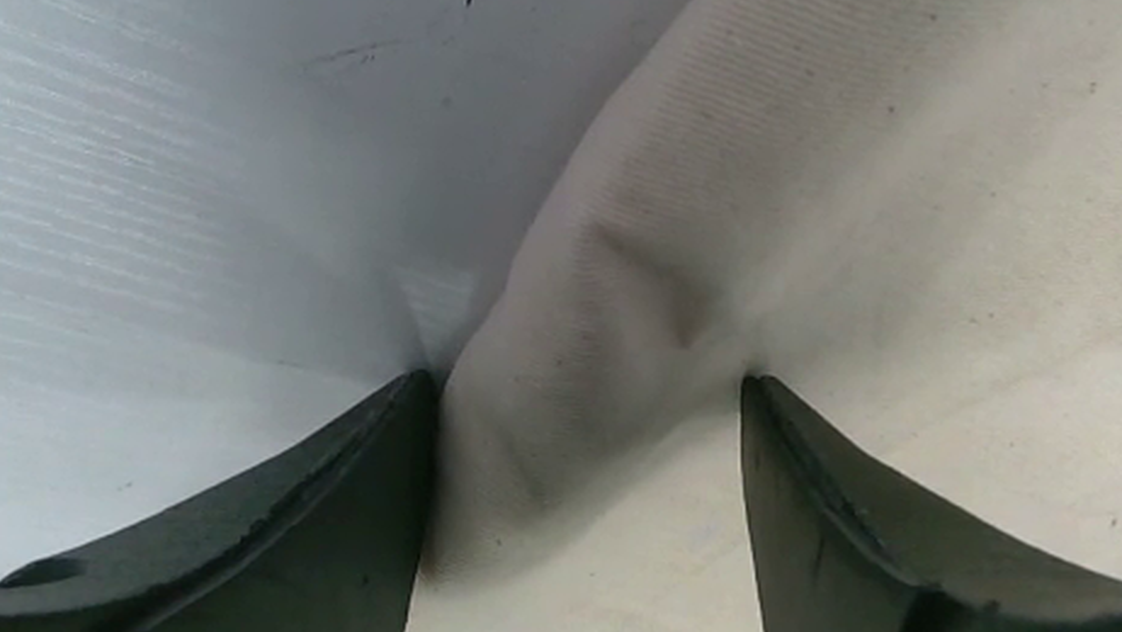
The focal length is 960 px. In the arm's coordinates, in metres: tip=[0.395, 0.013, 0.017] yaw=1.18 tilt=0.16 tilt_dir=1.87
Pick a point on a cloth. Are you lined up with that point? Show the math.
Cloth: at (1009, 151)
Spot straight below the gripper: (592, 393)
Error right in the picture ≈ 0.053 m
Error up in the picture ≈ 0.045 m
Picture right, in the arm's axes = (cos(yaw), sin(yaw)) = (cos(1.18), sin(1.18)) = (0.381, 0.925)
Picture up, in the arm's axes = (-sin(yaw), cos(yaw)) = (-0.925, 0.381)
Move = error right × picture right + error up × picture up = 0.053 × (0.381, 0.925) + 0.045 × (-0.925, 0.381) = (-0.021, 0.066) m
Goal = tip + move = (0.395, 0.013) + (-0.021, 0.066) = (0.374, 0.079) m
Length of the move = √((-0.021)² + 0.066²) = 0.069 m
Lined up (within 0.02 m)? 0.069 ≥ 0.02, so no
